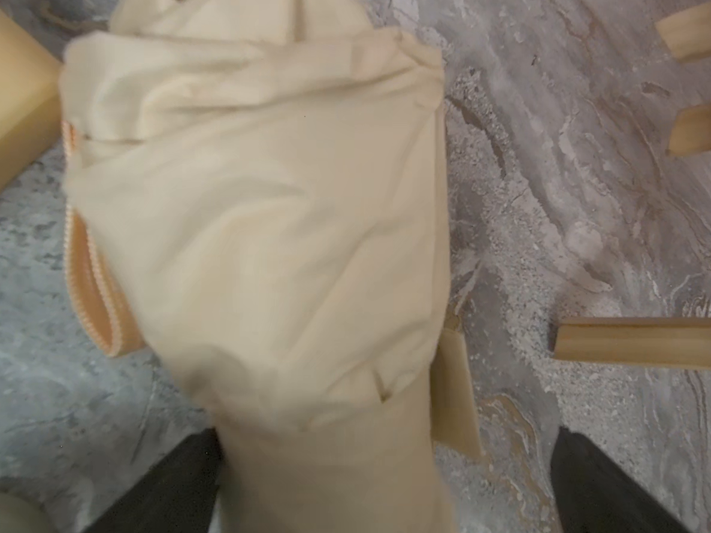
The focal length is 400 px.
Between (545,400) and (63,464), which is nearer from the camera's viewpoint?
(63,464)

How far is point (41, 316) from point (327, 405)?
0.084 meters

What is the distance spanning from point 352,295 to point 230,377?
27mm

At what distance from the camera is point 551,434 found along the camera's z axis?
17.7 cm

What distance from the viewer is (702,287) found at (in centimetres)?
21.1

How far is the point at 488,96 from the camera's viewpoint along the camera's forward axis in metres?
0.159

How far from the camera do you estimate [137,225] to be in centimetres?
7.5

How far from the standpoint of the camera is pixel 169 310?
0.078m

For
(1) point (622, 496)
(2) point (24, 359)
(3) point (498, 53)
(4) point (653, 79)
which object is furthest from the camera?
(4) point (653, 79)

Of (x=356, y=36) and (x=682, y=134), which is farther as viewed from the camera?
(x=682, y=134)

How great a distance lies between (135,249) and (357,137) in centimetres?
4.5

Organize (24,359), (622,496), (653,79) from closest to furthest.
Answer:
(622,496), (24,359), (653,79)

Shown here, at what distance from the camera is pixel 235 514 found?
0.323 ft

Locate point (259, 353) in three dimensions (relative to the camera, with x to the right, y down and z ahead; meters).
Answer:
(-0.017, 0.014, 0.077)

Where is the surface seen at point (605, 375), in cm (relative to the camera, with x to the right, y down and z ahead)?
(12.0, 4.8, 18.7)

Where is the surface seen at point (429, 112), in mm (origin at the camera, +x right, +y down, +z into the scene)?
(16, -32, 85)

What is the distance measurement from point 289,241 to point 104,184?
0.033 metres

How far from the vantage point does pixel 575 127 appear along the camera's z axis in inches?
6.95

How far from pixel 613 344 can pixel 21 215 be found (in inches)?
7.67

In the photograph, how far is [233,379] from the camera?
0.080 m

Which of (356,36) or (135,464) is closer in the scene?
(356,36)

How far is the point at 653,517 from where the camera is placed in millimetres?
66

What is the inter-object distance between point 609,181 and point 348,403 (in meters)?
0.175
